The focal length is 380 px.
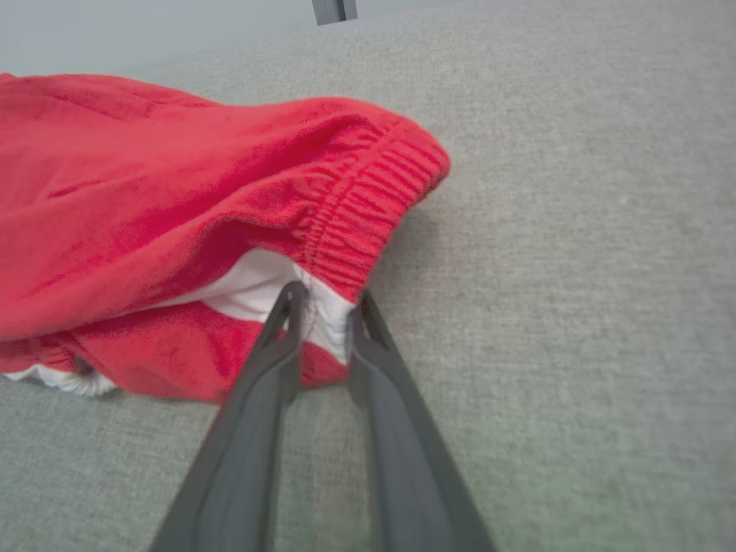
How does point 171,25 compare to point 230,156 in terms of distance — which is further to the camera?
point 171,25

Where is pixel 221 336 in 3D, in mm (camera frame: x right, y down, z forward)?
(-43, 17, 106)

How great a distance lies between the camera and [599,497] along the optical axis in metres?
0.08

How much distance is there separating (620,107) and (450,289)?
0.11 m

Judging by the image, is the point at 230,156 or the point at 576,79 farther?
the point at 576,79

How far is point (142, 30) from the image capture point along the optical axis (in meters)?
0.58

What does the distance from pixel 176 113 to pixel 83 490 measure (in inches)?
6.42

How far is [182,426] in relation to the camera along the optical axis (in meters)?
0.10

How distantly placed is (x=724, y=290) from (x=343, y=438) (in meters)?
0.11

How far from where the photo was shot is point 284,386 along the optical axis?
0.233 feet

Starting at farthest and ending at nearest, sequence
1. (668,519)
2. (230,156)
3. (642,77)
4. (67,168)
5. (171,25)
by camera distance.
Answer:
(171,25)
(642,77)
(67,168)
(230,156)
(668,519)

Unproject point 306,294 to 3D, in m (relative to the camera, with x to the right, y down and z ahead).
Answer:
(-0.016, 0.005, 0.093)

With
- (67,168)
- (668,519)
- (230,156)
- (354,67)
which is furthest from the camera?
(354,67)

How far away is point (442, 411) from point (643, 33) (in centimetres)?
21.9

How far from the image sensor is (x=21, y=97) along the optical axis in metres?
0.16

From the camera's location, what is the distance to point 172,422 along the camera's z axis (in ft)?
0.34

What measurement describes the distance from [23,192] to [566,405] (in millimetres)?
196

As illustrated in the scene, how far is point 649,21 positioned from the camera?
201 mm

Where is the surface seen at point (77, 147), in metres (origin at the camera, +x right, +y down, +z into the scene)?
(-0.114, -0.051, 0.134)

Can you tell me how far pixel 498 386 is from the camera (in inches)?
3.84

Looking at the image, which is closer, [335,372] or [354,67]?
[335,372]

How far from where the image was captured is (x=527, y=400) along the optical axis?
0.10 metres
